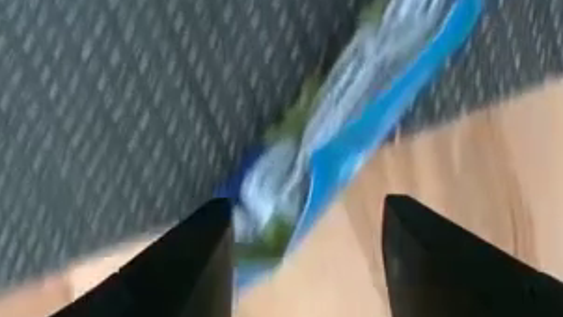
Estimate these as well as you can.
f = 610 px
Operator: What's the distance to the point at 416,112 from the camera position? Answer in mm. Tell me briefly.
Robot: About 199 mm.
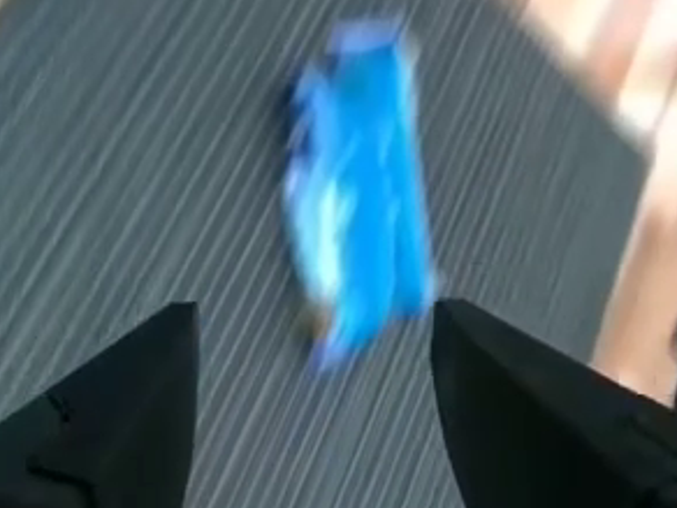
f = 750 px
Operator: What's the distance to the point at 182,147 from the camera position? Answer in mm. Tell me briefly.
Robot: About 300 mm.
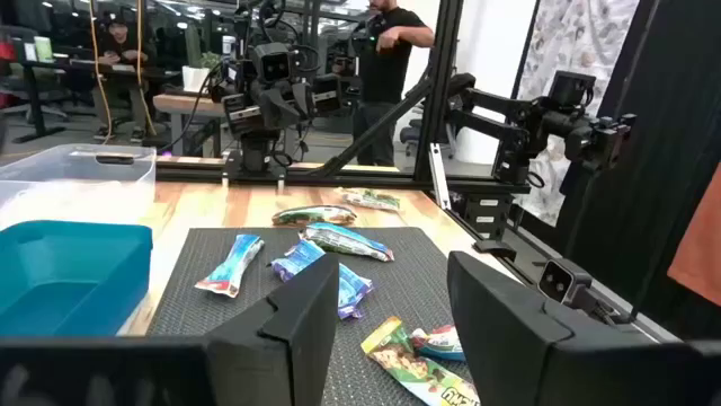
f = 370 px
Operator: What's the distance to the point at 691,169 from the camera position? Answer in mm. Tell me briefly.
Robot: About 1694 mm.
